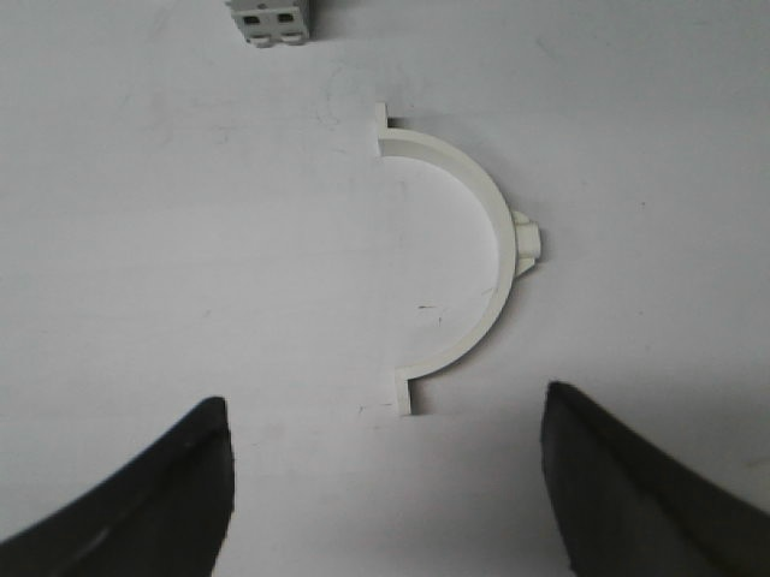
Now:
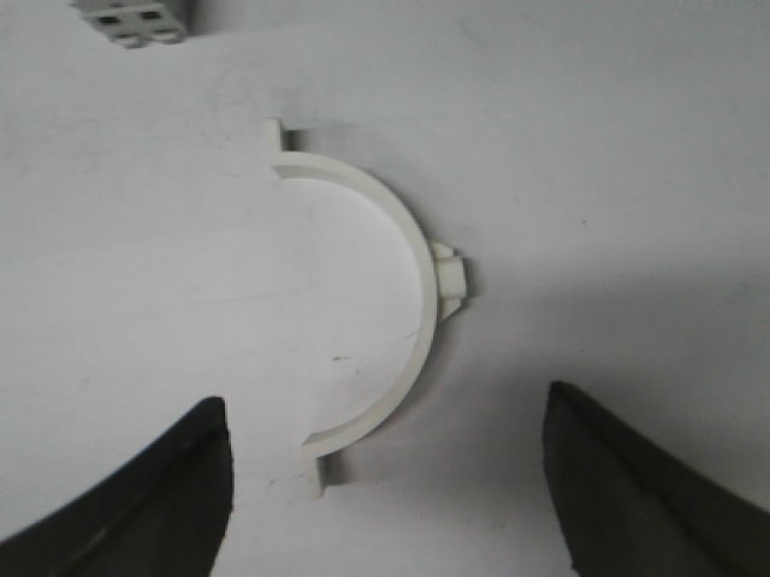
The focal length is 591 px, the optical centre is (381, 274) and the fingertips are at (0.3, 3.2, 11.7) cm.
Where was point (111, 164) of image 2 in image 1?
[239, 136]
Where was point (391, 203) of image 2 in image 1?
[479, 177]
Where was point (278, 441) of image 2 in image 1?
[368, 373]
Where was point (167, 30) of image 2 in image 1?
[294, 33]
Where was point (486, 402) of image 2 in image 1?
[553, 351]
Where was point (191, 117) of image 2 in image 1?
[308, 103]
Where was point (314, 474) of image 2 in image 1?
[405, 393]
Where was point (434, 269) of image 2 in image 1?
[514, 231]
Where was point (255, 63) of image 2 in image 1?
[364, 63]
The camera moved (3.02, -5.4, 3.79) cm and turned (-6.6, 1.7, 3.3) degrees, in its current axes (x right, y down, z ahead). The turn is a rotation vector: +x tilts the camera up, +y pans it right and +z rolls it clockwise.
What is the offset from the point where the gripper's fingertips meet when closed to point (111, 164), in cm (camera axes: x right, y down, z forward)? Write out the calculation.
Match in image 1: (239, 136)
Lens distortion: small
With the camera's turn undone = (239, 136) rotated by (6.6, -1.7, -3.3) degrees = (205, 70)
Parallax in x = 205 − 111 = 94 px
Pixels from centre = 205 − 381 = -176 px
Depth = (focal length × move right − pixels from centre × move ahead) ÷ parallax = (591 × 3.02 − (-176) × 3.79) ÷ 94 = (1784.82 − (-667.04)) ÷ 94 = 2451.86 ÷ 94 = 26.1 cm
Right of the camera = (x − centre x) × depth ÷ focal length = (111 − 381) × 26.1 ÷ 591 = -11.9 cm
Down from the camera = (y − centre y) × depth ÷ focal length = (164 − 274) × 26.1 ÷ 591 = -4.9 cm
From the fingertips = (right, down, depth) − fingertips = (-11.9, -4.9, 26.1) − (0.3, 3.2, 11.7) = (-12.2, -8.1, 14.4) cm
Between the fingers? no
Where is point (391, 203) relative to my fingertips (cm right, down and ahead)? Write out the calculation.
Match in image 1: (479, 177)
Lens distortion: small
With the camera's turn undone = (479, 177) rotated by (6.6, -1.7, -3.3) degrees = (456, 101)
Parallax in y = 101 − 203 = -102 px
Pixels from centre = 101 − 274 = -173 px
Depth = (focal length × move down − pixels from centre × move ahead) ÷ parallax = (591 × (-5.4) − (-173) × 3.79) ÷ (-102) = (-3191.4 − (-655.67)) ÷ (-102) = -2535.73 ÷ (-102) = 24.9 cm
Right of the camera = (x − centre x) × depth ÷ focal length = (391 − 381) × 24.9 ÷ 591 = 0.4 cm
Down from the camera = (y − centre y) × depth ÷ focal length = (203 − 274) × 24.9 ÷ 591 = -3.0 cm
From the fingertips = (right, down, depth) − fingertips = (0.4, -3.0, 24.9) − (0.3, 3.2, 11.7) = (0.1, -6.2, 13.2) cm
Between the fingers? no
